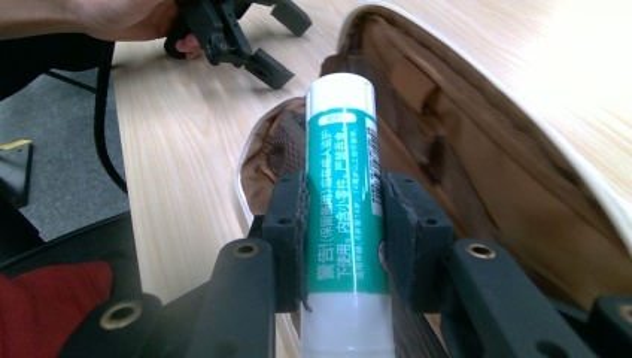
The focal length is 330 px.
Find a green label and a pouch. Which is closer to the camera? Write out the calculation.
Green label: pixel (345, 231), depth ≈ 8.9 cm
Pouch: pixel (461, 140), depth ≈ 14.8 cm
Comparison: 8.9 < 14.8
Closer to the camera: green label
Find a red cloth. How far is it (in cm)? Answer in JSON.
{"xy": [49, 297], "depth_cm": 26.1}
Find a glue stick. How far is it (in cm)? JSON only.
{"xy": [345, 315], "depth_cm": 8.1}
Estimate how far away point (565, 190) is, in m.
0.111
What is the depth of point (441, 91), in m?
0.145
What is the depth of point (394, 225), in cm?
8.8
